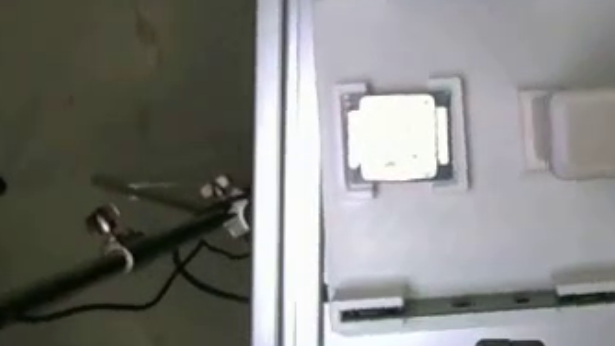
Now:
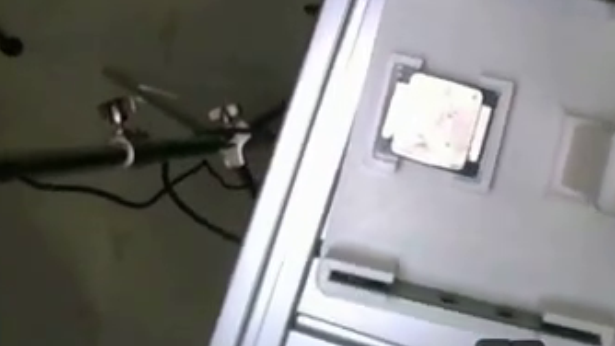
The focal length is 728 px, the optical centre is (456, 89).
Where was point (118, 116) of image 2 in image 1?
[106, 225]
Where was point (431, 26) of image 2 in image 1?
[365, 47]
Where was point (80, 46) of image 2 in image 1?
[61, 165]
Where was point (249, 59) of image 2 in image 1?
[228, 126]
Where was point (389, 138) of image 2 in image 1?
[357, 167]
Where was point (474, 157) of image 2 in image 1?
[444, 159]
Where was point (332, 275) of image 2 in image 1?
[343, 315]
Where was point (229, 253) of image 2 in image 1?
hidden
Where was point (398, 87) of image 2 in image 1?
[351, 116]
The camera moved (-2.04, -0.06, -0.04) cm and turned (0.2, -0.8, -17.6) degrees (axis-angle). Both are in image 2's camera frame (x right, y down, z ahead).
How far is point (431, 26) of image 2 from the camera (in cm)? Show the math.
In image 1: (365, 47)
Lens distortion: small
Without the rotation = (365, 47) rotated by (-0.2, 0.8, 17.6) degrees = (392, 26)
Disparity in x = 392 − 431 = -39 px
Pixels from centre = 392 − 456 = -64 px
Depth = (focal length × move right − pixels from centre × move ahead) / disparity = (728 × (-2.04) − (-64) × (-0.04)) / (-39) = (-1485.12 − 2.56) / (-39) = -1487.68 / (-39) = 38.1 cm
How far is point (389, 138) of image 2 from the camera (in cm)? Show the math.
In image 1: (357, 167)
Lens distortion: small
Without the rotation = (357, 167) rotated by (-0.2, 0.8, 17.6) degrees = (348, 137)
Disparity in x = 348 − 389 = -41 px
Pixels from centre = 348 − 456 = -108 px
Depth = (focal length × move right − pixels from centre × move ahead) / disparity = (728 × (-2.04) − (-108) × (-0.04)) / (-41) = (-1485.12 − 4.32) / (-41) = -1489.44 / (-41) = 36.3 cm
